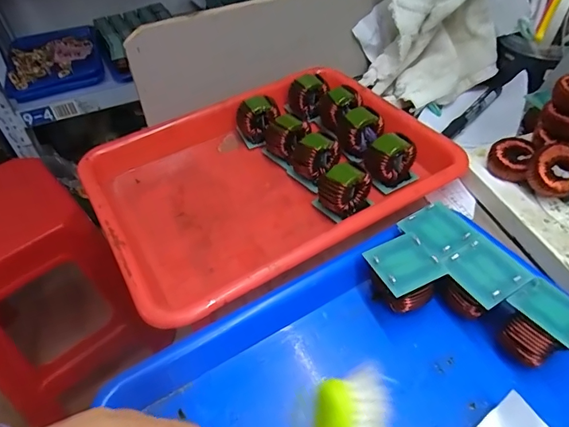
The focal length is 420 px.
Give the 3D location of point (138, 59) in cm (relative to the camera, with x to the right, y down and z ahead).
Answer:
(-17.1, -17.9, 48.9)

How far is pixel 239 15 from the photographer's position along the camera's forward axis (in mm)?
499

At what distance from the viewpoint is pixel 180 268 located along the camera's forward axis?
0.386m

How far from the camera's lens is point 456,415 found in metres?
0.293

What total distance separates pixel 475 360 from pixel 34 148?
1.255 metres

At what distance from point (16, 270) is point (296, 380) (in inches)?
26.42

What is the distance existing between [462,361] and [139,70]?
455 millimetres

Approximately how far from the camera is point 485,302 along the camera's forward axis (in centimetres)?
30.6

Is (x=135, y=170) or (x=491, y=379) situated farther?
(x=135, y=170)

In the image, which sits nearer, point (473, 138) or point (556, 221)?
point (556, 221)

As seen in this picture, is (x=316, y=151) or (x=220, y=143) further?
(x=220, y=143)

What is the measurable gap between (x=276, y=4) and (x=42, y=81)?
0.904 meters

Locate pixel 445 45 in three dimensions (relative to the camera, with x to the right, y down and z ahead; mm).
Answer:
(199, -209, 537)

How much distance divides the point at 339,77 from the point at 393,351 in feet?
1.203

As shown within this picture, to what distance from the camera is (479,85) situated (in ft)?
1.840

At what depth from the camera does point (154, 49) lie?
19.15 inches

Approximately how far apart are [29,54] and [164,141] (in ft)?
3.295

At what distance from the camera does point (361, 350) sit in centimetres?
32.6

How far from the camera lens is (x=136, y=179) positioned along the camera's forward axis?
480 millimetres

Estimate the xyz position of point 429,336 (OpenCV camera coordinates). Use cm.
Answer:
(11.1, 9.4, 33.3)

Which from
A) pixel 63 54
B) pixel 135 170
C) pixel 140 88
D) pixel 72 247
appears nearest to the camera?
pixel 135 170

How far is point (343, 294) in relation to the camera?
35.8 cm

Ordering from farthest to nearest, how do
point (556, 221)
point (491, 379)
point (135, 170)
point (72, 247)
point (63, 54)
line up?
point (63, 54) → point (72, 247) → point (135, 170) → point (556, 221) → point (491, 379)
